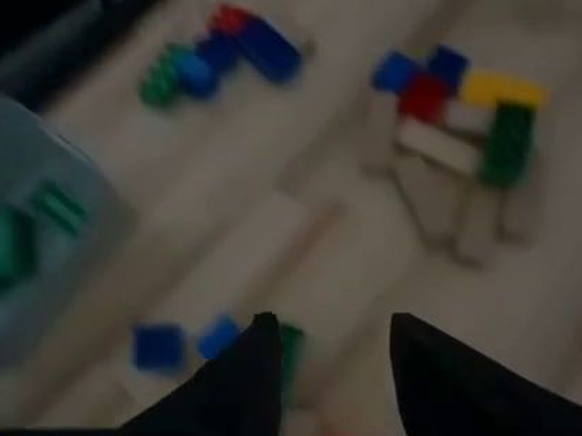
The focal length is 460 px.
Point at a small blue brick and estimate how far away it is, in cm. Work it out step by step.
Pixel: (398, 69)
Edges: (380, 90), (407, 58)
Apparent size = √((407 - 380)² + (90 - 58)²) = 42 px
Actual size ≈ 3.7 cm
Distance from the camera = focal length · actual size / apparent size = 460 · 3.7 / 42 = 40.5 cm
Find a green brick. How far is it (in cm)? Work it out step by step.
Pixel: (508, 146)
Edges: (487, 141), (531, 151)
Apparent size = √((531 - 487)² + (151 - 141)²) = 45 px
Actual size ≈ 3.3 cm
Distance from the camera = focal length · actual size / apparent size = 460 · 3.3 / 45 = 33.7 cm
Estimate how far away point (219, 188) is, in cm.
40.6
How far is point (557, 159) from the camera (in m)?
0.378
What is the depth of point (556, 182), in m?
0.371
